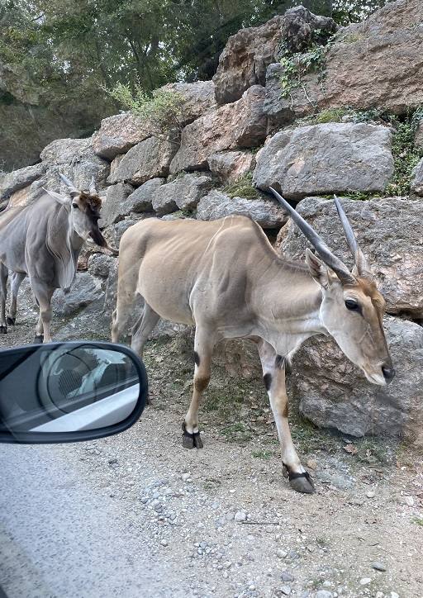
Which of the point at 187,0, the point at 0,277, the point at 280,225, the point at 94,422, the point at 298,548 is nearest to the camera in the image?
the point at 94,422

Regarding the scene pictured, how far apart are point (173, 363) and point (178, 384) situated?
38 centimetres

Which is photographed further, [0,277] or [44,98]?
[44,98]

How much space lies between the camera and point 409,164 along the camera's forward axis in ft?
14.3

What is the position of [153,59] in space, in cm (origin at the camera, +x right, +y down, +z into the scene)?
(-118, -485, 1004)

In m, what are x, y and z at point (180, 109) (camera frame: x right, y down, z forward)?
(-0.45, -2.77, 7.23)

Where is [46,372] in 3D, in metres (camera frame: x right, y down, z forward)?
(-0.65, 0.29, 1.95)

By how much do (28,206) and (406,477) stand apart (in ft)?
21.2

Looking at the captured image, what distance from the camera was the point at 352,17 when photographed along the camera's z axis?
862 centimetres

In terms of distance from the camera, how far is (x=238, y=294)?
396cm

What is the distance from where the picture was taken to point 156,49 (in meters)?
9.96

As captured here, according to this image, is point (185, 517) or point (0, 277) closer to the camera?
point (185, 517)

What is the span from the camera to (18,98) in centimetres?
1205

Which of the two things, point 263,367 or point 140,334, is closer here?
point 263,367

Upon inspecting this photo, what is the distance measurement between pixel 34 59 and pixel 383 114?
356 inches

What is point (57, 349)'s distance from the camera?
6.63 feet

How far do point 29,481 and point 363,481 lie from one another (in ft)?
7.49

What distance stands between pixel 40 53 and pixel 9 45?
1021mm

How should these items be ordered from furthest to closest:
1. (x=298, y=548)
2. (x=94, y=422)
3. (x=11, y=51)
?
(x=11, y=51) > (x=298, y=548) > (x=94, y=422)

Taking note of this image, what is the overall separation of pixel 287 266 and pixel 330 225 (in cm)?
75

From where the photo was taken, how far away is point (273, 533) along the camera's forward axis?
2932mm

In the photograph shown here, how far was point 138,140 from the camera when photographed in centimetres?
845

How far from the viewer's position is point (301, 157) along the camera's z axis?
4844 mm
